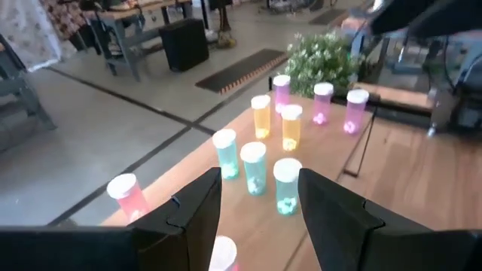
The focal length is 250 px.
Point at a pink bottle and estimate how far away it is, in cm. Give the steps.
Pixel: (324, 87)
Endpoints: (322, 123), (324, 83)
Apparent span = sqrt((324 - 322)^2 + (123 - 83)^2) = 40 px
Real span: about 6.3 cm
Depth = focal length * real span / apparent span = 250 * 6.3 / 40 = 39.4 cm
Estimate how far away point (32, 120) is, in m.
2.589
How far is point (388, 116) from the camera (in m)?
0.615
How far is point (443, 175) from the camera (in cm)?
46.1
